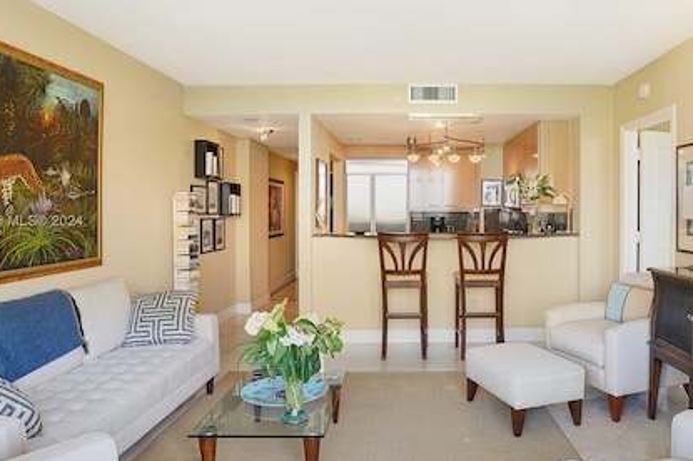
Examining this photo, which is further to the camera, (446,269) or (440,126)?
(440,126)

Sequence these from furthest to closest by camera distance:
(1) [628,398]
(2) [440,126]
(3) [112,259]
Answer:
(2) [440,126], (3) [112,259], (1) [628,398]

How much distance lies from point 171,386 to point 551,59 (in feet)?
11.7

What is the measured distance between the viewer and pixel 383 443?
268 centimetres

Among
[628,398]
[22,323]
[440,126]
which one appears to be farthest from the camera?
[440,126]

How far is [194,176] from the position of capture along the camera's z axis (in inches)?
200

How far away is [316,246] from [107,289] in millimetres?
1930

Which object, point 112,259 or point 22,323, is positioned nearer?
point 22,323

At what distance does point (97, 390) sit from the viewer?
257 cm

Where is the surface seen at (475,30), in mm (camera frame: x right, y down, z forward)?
(881, -1350, 3064)

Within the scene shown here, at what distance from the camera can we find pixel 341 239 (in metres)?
4.76

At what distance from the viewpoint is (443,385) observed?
354 centimetres

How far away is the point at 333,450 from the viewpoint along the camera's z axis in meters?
2.63

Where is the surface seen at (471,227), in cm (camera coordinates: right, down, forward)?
(177, -4, 637)

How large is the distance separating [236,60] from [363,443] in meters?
3.06

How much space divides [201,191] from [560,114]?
379 centimetres

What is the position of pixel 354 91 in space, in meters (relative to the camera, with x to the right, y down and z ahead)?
(0.11, -1.36, 4.58)

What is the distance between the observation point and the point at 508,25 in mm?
2952

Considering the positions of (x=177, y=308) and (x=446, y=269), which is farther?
(x=446, y=269)

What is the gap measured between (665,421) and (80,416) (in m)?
3.20

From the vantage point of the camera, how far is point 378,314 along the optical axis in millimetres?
4761

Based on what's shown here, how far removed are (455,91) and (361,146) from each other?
11.0 feet

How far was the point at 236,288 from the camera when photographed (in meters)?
6.32
